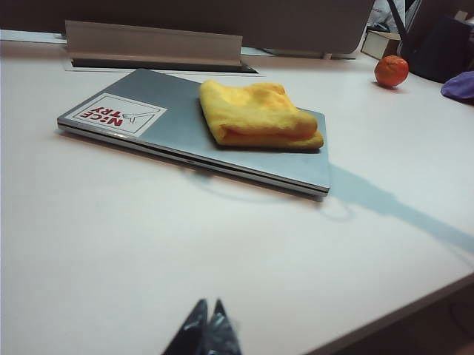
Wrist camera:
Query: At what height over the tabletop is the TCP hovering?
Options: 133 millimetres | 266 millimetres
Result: 133 millimetres
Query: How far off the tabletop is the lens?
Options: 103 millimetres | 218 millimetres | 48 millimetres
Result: 218 millimetres
